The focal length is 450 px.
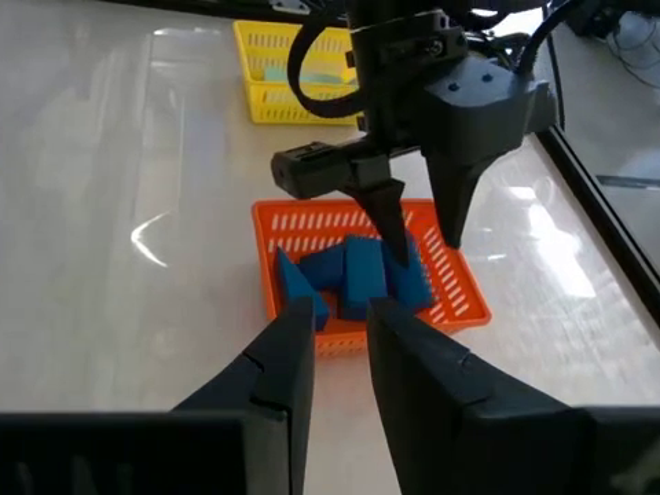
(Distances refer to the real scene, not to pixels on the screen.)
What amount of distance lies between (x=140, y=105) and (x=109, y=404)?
0.294 m

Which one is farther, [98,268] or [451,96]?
[98,268]

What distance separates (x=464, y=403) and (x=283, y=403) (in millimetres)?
25

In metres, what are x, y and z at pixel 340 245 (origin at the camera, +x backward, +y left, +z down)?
(-0.353, -0.008, -0.002)

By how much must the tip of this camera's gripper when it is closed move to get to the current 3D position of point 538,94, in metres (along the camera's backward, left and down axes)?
(-0.118, -0.099, -0.095)

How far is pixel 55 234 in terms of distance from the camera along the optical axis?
1.073 ft

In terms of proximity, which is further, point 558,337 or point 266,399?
point 558,337

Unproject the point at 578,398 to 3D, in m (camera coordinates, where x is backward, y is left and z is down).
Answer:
(-0.357, -0.193, 0.117)

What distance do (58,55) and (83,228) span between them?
23.6 centimetres

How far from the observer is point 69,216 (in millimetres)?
339

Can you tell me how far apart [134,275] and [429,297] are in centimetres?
22.1

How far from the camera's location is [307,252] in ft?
1.194

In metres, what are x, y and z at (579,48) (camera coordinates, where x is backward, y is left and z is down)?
(-2.916, -1.598, -1.274)

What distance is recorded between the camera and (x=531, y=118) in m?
0.231

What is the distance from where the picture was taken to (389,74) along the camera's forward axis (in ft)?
0.797

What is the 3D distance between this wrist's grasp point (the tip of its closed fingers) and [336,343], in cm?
18.2

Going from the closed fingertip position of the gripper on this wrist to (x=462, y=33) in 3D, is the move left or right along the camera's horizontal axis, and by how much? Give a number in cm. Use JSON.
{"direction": "right", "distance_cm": 6.5}

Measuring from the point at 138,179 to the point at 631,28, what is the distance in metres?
3.845

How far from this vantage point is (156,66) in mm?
474

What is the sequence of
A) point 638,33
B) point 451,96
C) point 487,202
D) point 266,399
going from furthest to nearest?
point 638,33 → point 487,202 → point 451,96 → point 266,399

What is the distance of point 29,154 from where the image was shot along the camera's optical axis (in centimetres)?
36.4

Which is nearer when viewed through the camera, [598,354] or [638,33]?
[598,354]

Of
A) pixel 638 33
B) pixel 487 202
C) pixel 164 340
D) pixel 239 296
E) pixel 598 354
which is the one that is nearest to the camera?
pixel 164 340

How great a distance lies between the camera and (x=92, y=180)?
365 millimetres

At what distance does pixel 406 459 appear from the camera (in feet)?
0.281

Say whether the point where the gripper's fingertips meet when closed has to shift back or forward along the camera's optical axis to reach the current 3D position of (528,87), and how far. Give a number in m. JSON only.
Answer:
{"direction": "forward", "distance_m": 0.103}

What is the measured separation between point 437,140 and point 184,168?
24.9cm
